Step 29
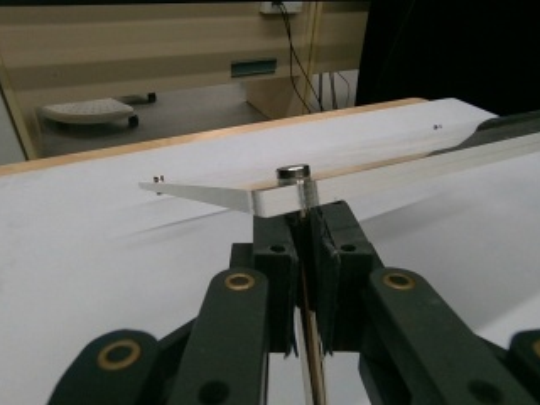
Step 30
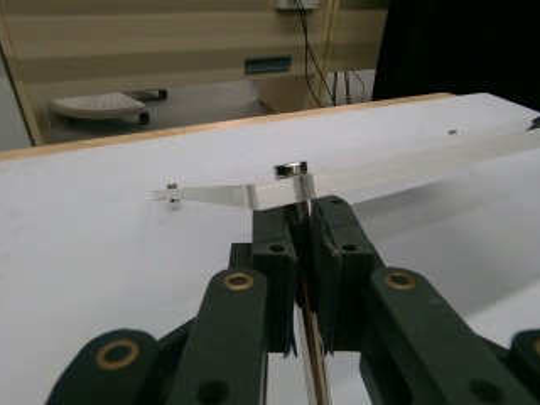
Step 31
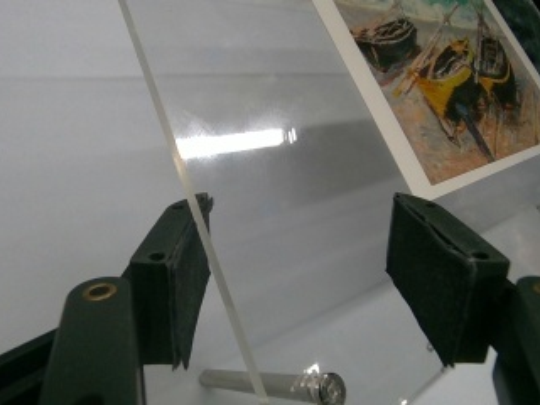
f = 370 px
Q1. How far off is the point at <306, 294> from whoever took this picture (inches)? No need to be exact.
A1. 7 in.

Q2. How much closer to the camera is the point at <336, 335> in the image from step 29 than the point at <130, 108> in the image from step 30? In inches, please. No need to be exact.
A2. 63 in.

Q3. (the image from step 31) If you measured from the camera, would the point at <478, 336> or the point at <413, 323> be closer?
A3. The point at <478, 336>.

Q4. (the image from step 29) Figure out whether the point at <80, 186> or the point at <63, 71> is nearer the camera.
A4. The point at <80, 186>.

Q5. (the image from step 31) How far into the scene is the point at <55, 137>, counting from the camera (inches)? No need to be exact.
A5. 7 in.

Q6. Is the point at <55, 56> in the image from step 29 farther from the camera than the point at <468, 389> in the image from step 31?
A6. Yep.

